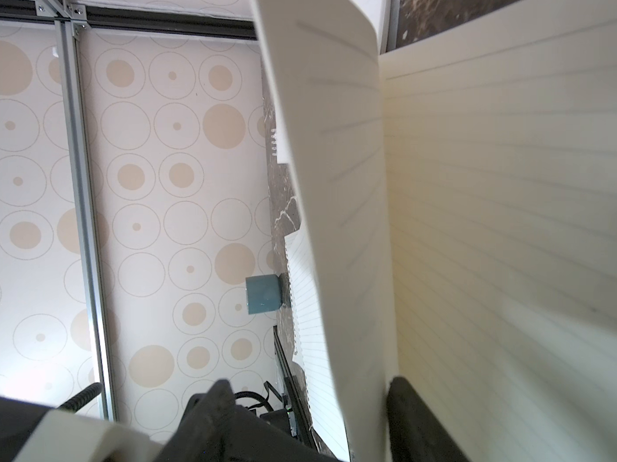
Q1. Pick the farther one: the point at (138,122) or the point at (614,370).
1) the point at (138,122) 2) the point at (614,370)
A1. 1) the point at (138,122)

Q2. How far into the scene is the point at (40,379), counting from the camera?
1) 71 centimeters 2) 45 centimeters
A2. 1) 71 centimeters

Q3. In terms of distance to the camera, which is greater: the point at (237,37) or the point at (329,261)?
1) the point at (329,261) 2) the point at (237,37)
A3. 2) the point at (237,37)

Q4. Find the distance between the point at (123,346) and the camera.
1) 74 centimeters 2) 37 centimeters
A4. 1) 74 centimeters

